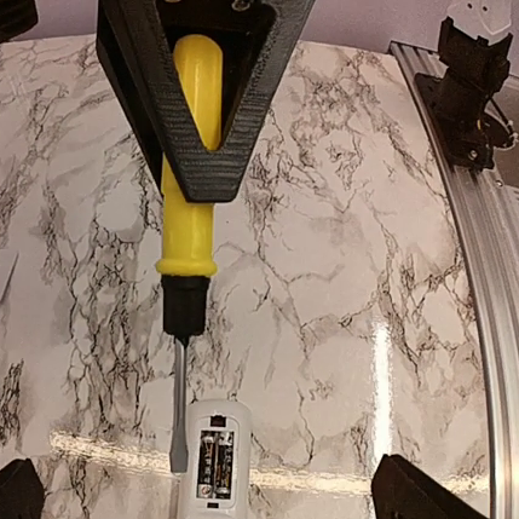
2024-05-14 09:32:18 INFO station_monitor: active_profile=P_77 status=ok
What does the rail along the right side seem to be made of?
Metal, probably aluminum.

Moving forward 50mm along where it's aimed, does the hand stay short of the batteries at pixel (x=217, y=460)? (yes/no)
Yes

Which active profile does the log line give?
The active profile in the log line is P_77.

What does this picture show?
A black gripper holds a screwdriver with a yellow handle over a marble-patterned surface, next to a white device with its battery compartment open.

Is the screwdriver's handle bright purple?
No, it's yellow and black.

